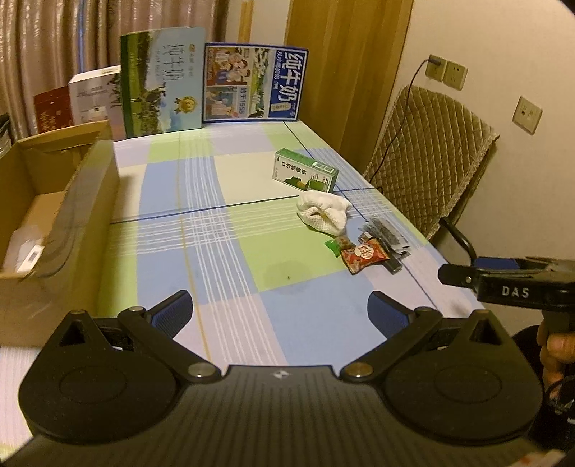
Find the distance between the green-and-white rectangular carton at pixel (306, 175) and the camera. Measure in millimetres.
471
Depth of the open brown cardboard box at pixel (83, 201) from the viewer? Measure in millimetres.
250
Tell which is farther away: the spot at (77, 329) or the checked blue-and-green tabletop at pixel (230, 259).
checked blue-and-green tabletop at pixel (230, 259)
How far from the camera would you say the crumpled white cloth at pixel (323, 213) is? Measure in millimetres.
396
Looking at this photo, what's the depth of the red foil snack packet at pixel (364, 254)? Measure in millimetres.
368
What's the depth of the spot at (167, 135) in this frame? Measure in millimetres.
611
